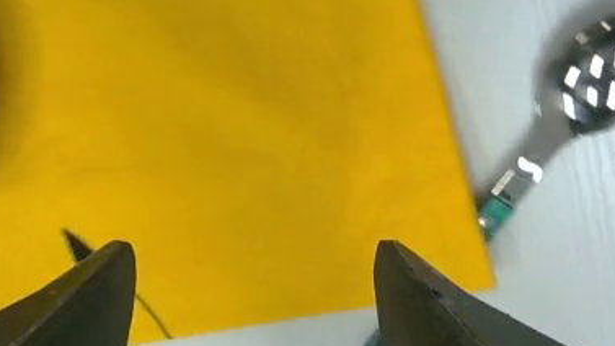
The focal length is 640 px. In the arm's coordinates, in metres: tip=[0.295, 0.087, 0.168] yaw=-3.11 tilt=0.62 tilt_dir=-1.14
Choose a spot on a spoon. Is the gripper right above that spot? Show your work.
Spoon: at (604, 74)
Where the gripper would land: (345, 109)
Offset right in the picture ≈ 0.100 m
Offset up in the picture ≈ 0.025 m
Picture right, in the arm's axes = (cos(yaw), sin(yaw)) = (cos(-3.11), sin(-3.11)) = (-1.000, -0.032)
Picture up, in the arm's axes = (-sin(yaw), cos(yaw)) = (0.032, -1.000)
Move = offset right × picture right + offset up × picture up = 0.100 × (-1.000, -0.032) + 0.025 × (0.032, -1.000) = (-0.099, -0.028) m
New position = tip + move = (0.295, 0.087) + (-0.099, -0.028) = (0.196, 0.059) m
Distance to move = √((-0.099)² + (-0.028)²) = 0.103 m
Lined up (within 0.02 m)? 0.103 ≥ 0.02, so no
